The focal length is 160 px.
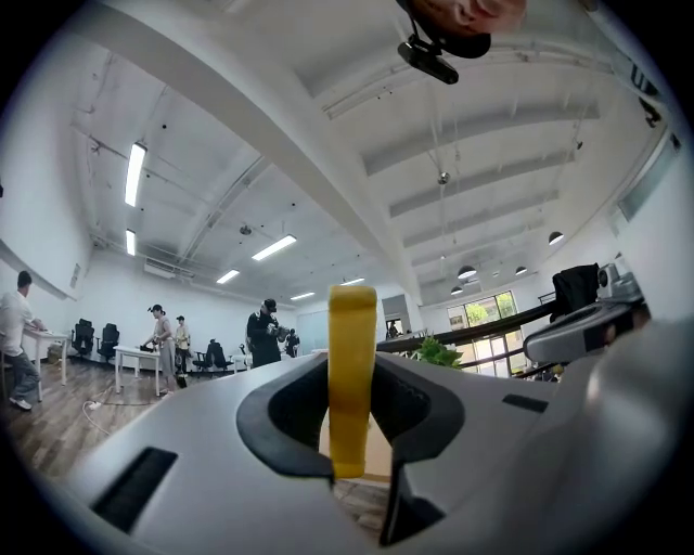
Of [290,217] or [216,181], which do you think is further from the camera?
[290,217]

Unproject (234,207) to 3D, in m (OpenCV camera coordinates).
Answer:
(-2.296, -1.391, 2.860)

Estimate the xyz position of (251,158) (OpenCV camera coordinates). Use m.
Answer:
(-1.420, -1.736, 1.940)

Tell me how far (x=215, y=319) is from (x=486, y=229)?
9672 mm

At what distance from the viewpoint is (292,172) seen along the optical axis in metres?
1.033

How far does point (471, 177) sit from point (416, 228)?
6.570 ft

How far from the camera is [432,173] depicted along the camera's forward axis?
2.822m

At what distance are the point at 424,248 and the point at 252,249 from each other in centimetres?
552.6

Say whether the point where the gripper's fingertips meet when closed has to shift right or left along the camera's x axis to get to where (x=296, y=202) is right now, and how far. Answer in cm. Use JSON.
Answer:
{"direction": "left", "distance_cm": 103.1}

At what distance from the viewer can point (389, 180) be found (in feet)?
9.737

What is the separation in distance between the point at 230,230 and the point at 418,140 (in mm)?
4368

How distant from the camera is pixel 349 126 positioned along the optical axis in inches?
74.49

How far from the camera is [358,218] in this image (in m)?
1.595

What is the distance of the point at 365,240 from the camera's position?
1.972 meters

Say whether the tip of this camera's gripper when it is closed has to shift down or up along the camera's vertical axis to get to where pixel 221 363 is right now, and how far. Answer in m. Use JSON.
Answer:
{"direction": "down", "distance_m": 2.950}

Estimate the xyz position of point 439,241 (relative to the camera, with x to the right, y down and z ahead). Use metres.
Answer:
(3.075, -1.117, 4.932)

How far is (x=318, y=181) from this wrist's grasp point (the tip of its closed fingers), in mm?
1301

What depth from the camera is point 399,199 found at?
3.505m

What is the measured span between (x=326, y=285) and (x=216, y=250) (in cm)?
448.4

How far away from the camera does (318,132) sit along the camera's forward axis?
121.2 centimetres

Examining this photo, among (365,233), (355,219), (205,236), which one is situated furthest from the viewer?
(205,236)

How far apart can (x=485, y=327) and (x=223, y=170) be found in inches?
144.41

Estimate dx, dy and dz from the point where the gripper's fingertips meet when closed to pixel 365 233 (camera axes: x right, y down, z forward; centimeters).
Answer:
(21.7, -53.1, 173.7)

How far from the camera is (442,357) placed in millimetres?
690

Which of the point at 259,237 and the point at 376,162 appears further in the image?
the point at 259,237

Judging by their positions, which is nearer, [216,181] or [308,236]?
[216,181]

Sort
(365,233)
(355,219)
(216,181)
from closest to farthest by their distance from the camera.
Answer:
(355,219)
(365,233)
(216,181)
